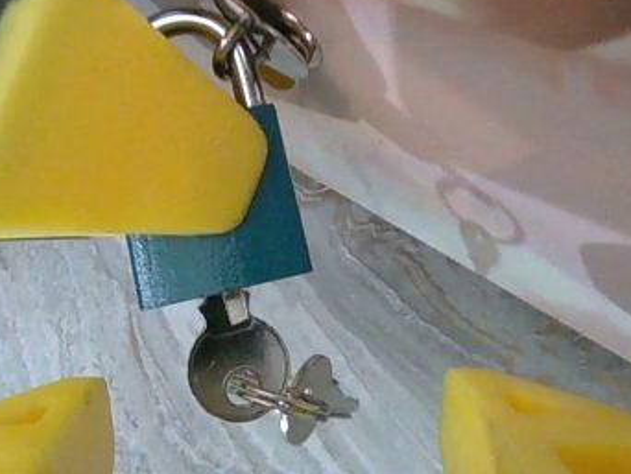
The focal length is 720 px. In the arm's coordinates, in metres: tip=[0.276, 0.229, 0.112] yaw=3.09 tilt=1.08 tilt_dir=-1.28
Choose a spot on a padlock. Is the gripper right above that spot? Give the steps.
Padlock: at (251, 249)
Where the gripper would land: (504, 471)
Gap right in the image: about -0.004 m
Gap up in the image: about 0.023 m
Image right, in the arm's axes = (cos(yaw), sin(yaw)) = (cos(3.09), sin(3.09)) = (-0.999, 0.052)
Image up, in the arm's axes = (-sin(yaw), cos(yaw)) = (-0.052, -0.999)
Move = gap right * image right + gap up * image up = -0.004 * (-0.999, 0.052) + 0.023 * (-0.052, -0.999) = (0.003, -0.023) m
Goal = tip + move = (0.276, 0.229) + (0.003, -0.023) = (0.279, 0.206) m
Distance to move = sqrt(0.003^2 + (-0.023)^2) = 0.023 m
Lined up (within 0.02 m)? 0.023 >= 0.02, so no
